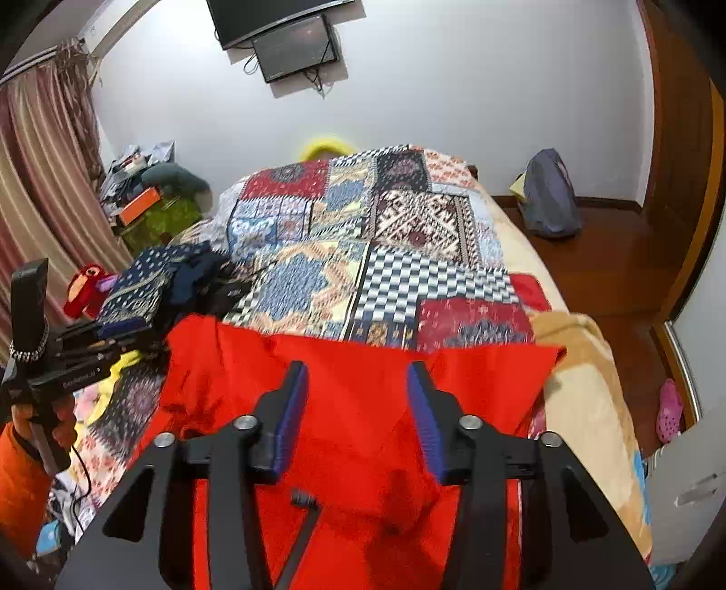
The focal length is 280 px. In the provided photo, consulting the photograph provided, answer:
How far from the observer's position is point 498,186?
1341 millimetres

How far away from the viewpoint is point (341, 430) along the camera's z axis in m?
0.265

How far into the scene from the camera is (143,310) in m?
0.356

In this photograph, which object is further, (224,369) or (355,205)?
(355,205)

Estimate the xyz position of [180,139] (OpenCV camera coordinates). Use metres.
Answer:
(-1.124, -1.042, 1.330)

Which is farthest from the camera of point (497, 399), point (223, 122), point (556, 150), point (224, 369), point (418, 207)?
point (223, 122)

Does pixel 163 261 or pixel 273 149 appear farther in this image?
pixel 273 149

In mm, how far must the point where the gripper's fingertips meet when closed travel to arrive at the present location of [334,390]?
183

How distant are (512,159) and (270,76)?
1.329 metres

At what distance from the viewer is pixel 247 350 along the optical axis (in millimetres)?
333

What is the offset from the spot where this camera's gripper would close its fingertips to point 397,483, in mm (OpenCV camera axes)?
(37, 125, 78)

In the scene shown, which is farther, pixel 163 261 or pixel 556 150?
pixel 556 150

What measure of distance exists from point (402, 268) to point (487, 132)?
1235mm

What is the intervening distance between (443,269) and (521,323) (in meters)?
0.157

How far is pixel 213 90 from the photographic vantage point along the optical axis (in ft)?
3.626

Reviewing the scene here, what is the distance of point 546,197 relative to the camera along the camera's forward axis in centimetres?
106.1

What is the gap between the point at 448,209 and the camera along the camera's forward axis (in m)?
0.542

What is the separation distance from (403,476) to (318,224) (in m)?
0.582

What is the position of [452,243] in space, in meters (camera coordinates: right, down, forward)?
(0.187, -0.110, 0.508)

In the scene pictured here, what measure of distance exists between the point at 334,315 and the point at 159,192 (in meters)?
1.583

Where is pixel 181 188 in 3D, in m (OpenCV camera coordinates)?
(-1.116, -0.726, 1.458)

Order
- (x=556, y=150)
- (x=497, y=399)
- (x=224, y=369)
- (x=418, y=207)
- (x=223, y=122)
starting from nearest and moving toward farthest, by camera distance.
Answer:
(x=497, y=399)
(x=224, y=369)
(x=418, y=207)
(x=556, y=150)
(x=223, y=122)

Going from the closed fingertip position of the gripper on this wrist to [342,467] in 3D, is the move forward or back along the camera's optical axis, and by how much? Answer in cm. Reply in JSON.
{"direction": "forward", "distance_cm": 9.8}

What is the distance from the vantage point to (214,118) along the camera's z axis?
48.85 inches

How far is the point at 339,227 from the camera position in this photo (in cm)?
58.4

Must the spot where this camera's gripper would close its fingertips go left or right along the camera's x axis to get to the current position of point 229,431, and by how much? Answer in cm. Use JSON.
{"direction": "left", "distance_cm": 3.8}

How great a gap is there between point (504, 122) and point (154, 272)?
1564mm
